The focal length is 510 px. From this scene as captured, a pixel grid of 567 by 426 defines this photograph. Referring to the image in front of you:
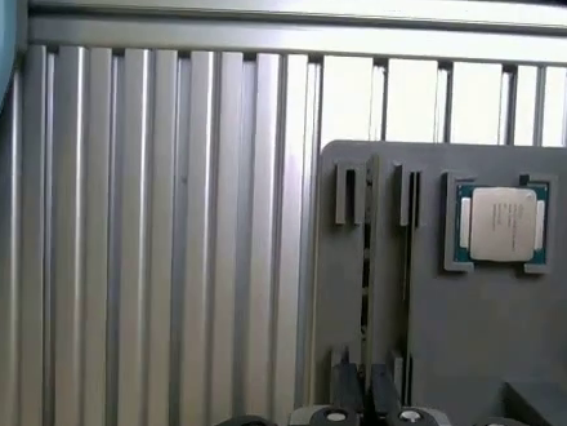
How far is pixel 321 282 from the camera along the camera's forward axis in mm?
307

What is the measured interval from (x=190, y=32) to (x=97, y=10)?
57 mm

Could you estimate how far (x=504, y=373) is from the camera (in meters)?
0.294

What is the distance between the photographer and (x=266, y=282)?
312mm

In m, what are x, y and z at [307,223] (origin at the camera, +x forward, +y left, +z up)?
(0.312, -0.015, -0.007)

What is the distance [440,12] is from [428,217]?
0.407 feet

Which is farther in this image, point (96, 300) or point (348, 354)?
point (96, 300)

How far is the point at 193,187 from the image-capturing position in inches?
12.46

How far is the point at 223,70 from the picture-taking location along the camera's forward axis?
0.317 m

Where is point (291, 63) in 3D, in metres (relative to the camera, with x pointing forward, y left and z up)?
(0.314, -0.006, 0.090)

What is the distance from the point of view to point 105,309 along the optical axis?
0.318m

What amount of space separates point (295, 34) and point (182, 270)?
15.9cm

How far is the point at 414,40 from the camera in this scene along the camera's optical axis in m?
0.308

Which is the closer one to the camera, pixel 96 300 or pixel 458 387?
pixel 458 387

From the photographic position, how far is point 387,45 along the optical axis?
12.18 inches

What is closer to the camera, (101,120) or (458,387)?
(458,387)

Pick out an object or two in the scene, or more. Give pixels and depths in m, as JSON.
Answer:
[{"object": "thin dark strip", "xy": [406, 266], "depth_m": 0.294}]

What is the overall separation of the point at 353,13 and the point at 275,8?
0.047m
